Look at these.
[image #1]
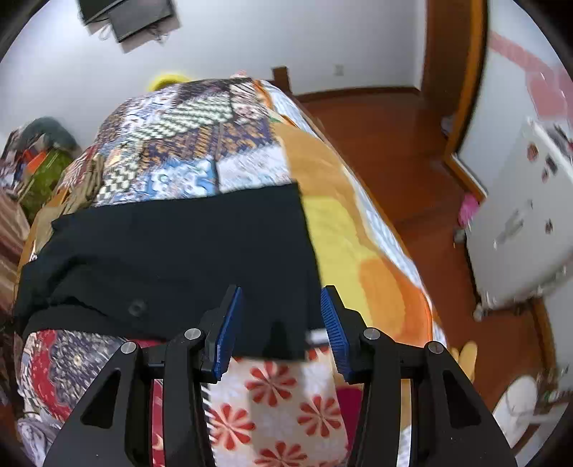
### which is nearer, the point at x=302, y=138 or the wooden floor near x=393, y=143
the point at x=302, y=138

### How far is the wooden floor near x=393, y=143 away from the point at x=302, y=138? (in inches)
about 42.5 inches

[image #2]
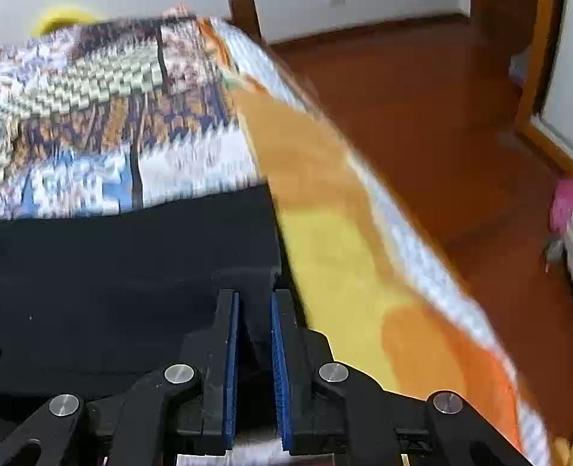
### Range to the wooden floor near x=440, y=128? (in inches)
about 45.8 inches

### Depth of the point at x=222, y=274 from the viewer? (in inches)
about 8.1 inches

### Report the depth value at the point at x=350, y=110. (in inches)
about 49.7 inches

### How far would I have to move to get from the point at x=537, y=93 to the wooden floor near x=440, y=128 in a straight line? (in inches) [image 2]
about 14.9 inches

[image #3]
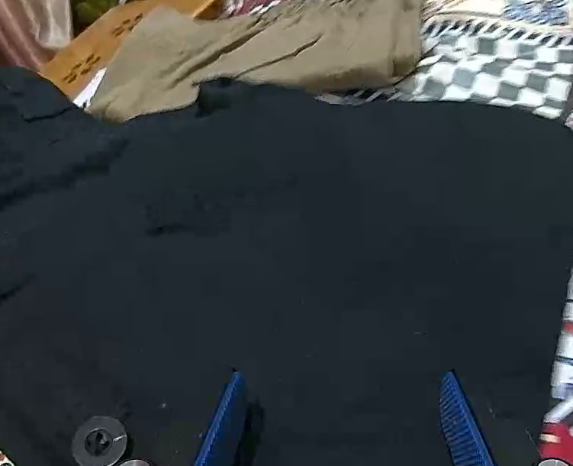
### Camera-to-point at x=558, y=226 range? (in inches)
about 5.8 inches

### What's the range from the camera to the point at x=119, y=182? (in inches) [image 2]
about 11.7 inches

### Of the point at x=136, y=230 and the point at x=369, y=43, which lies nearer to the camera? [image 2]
the point at x=136, y=230

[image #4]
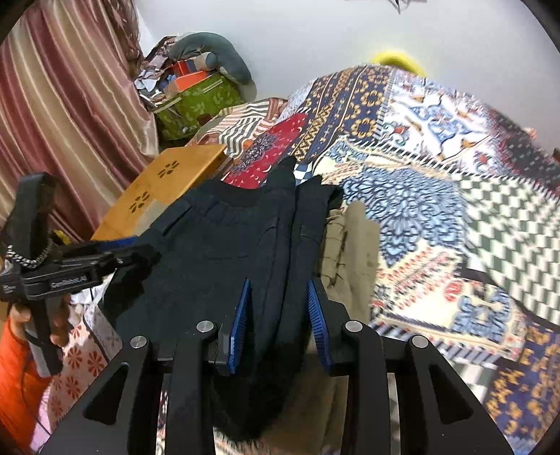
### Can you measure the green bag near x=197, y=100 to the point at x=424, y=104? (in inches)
about 47.7 inches

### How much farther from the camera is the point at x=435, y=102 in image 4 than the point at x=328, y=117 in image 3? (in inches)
3.2 inches

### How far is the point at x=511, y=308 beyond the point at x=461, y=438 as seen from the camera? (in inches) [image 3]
about 1.9 inches

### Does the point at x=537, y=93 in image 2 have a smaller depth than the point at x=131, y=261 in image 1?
no

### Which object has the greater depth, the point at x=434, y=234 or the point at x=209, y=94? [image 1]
the point at x=434, y=234

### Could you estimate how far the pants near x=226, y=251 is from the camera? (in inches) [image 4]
about 6.8 inches

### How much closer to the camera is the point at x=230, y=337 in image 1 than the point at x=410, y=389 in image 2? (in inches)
3.8 inches

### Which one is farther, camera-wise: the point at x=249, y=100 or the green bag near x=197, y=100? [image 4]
the point at x=249, y=100

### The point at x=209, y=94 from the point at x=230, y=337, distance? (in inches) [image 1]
about 24.7 inches

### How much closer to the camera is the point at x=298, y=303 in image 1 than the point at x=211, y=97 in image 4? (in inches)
38.5 inches

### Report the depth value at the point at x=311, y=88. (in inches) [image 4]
about 17.7 inches

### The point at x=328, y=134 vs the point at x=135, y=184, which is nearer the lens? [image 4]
the point at x=328, y=134

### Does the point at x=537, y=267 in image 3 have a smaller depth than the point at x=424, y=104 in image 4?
yes

